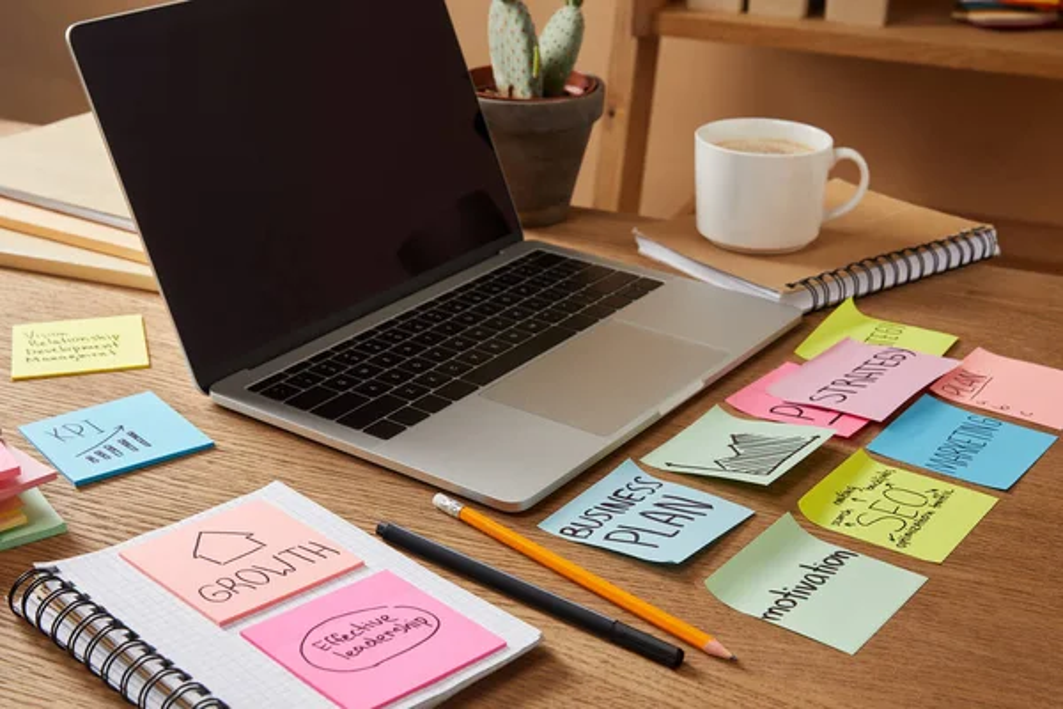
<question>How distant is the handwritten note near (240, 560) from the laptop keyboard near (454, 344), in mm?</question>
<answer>253 mm</answer>
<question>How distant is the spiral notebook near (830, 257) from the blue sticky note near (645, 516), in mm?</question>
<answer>357 mm</answer>
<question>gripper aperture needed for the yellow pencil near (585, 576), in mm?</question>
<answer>6 mm</answer>
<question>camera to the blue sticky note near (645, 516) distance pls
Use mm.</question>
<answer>918 mm</answer>
